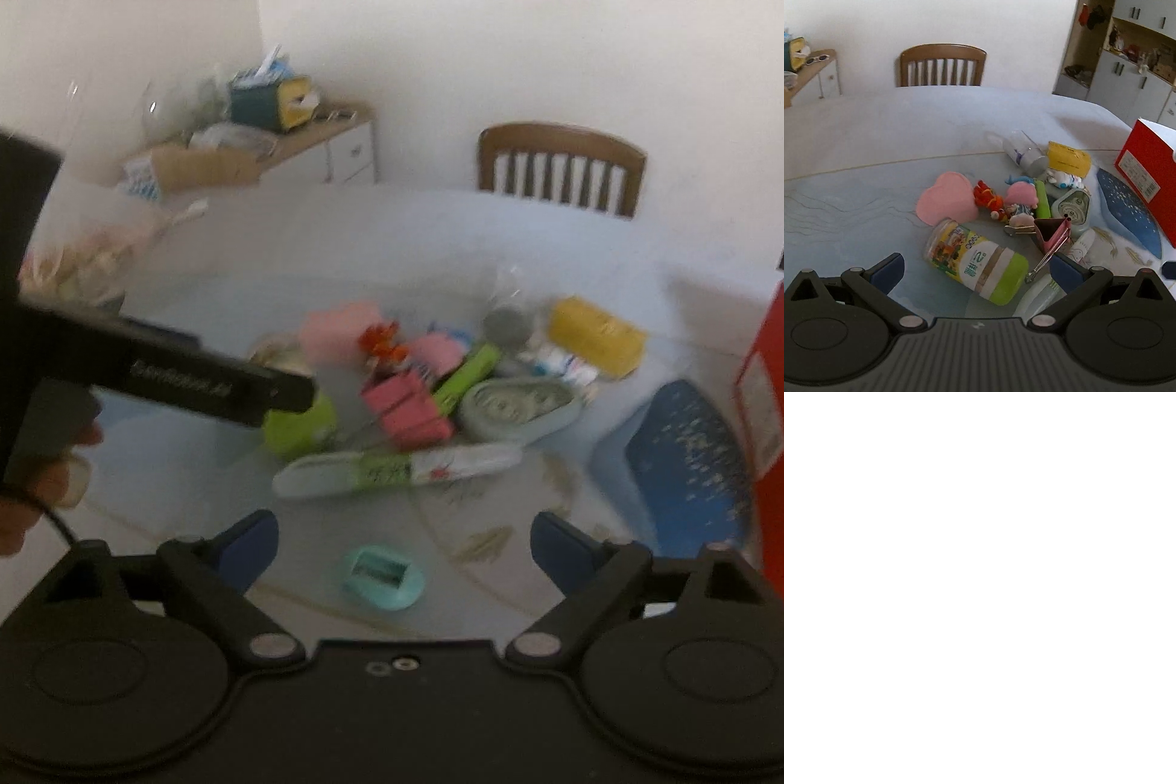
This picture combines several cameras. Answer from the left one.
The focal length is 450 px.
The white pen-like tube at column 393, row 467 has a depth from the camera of 27.2 centimetres.
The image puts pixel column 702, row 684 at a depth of 3.8 centimetres.
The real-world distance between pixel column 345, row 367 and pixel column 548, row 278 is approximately 24.7 centimetres.
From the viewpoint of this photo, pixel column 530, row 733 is 3.8 centimetres away.
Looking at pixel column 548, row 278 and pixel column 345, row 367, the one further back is pixel column 548, row 278.
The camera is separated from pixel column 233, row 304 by 46.3 centimetres.
